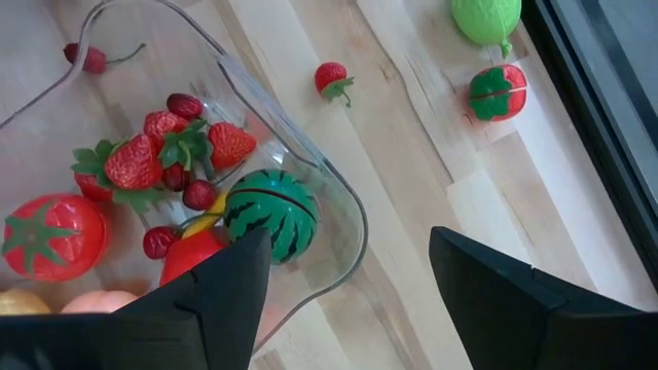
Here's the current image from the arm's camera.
Nudge the red strawberry located at (x=233, y=143) a little rightward in the picture: are the large red fruit located at (x=56, y=227) and the red strawberry located at (x=233, y=143) then closer together or further apart?

Further apart.

Suppose the large red fruit located at (x=56, y=227) was accidentally set down in the striped green melon's spot. To return it, should it go right or left in this view?

Left.

Would a rightward sideways sweep of the gripper, in the camera's view, be the direction that could clip the striped green melon?

No.

If a printer prints this photo starting from its top edge, which of the striped green melon or the red strawberry located at (x=233, y=143) gets printed first?

The red strawberry.

With y growing downward, would a filter keeping objects whose y is greater than the y of the red strawberry located at (x=233, y=143) keep the striped green melon?

Yes.

